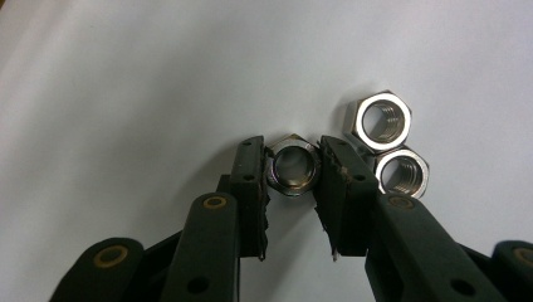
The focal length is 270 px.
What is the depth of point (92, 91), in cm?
10.6
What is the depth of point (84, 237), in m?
0.110
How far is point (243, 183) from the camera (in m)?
0.066
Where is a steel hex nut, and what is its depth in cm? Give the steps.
Position in the image: (402, 167)
Edges: (374, 166), (428, 174)
Apparent size = √((428 − 374)² + (174 − 166)²) = 55 px
Real size ≈ 2.0 cm
Depth = focal length × real size ÷ apparent size = 270 × 2.0 ÷ 55 = 9.8 cm
